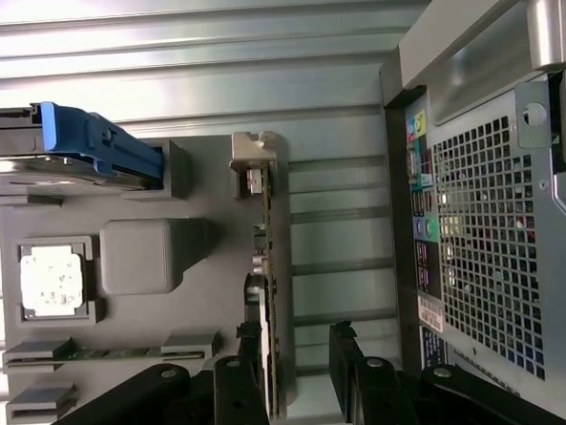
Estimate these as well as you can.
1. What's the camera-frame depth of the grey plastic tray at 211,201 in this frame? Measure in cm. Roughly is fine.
~28 cm
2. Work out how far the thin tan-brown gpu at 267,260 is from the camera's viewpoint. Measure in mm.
~205 mm
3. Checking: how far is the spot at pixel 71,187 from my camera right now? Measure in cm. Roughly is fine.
~23 cm
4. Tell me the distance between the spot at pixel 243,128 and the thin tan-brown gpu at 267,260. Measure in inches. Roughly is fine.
~5 in
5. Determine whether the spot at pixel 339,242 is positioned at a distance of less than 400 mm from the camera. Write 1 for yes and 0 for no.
1
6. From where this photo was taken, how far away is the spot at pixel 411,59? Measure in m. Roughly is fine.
~0.22 m
